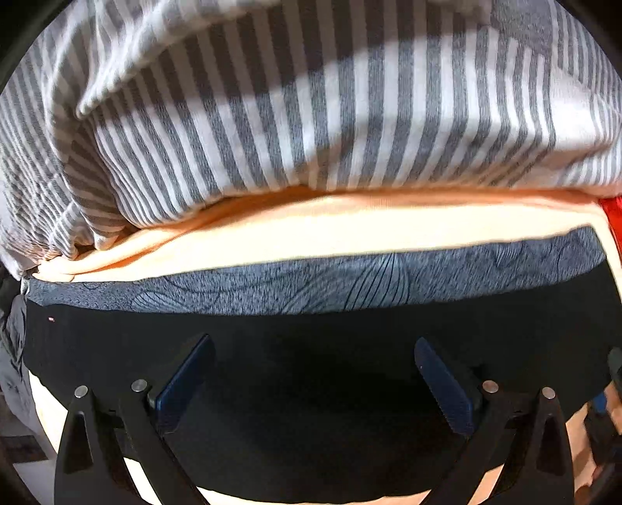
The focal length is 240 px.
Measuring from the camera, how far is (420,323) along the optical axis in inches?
5.77

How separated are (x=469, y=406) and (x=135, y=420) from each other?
0.111 m

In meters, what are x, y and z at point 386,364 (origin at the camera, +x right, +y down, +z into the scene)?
(0.047, 0.064, 0.138)

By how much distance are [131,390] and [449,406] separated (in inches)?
4.82

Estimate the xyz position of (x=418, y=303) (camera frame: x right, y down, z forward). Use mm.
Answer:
(74, 28, 155)

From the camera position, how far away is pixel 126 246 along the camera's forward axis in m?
0.204

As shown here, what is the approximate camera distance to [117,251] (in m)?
0.207

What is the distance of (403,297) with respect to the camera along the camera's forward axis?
0.155 metres

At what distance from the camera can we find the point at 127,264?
8.30 inches

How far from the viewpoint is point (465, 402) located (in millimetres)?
61

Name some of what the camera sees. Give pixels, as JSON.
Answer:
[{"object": "grey patterned band", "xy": [311, 283]}, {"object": "peach sheet", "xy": [311, 229]}]

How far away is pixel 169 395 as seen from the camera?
0.067 meters

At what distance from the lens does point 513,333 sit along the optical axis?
0.427ft
